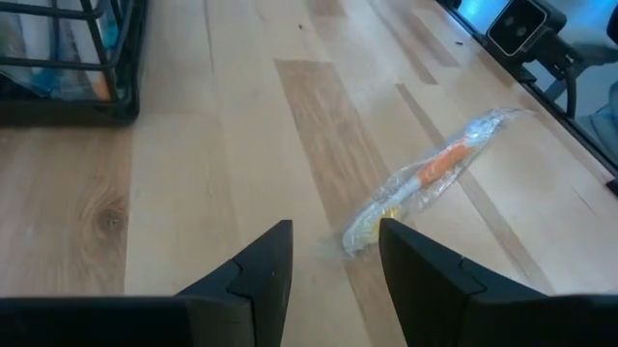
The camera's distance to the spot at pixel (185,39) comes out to 8.5 inches.
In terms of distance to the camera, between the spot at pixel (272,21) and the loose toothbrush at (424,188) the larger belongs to the spot at pixel (272,21).
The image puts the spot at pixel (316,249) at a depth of 5.6 inches.
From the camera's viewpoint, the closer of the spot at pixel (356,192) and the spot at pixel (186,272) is the spot at pixel (186,272).
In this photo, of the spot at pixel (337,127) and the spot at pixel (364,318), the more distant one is the spot at pixel (337,127).
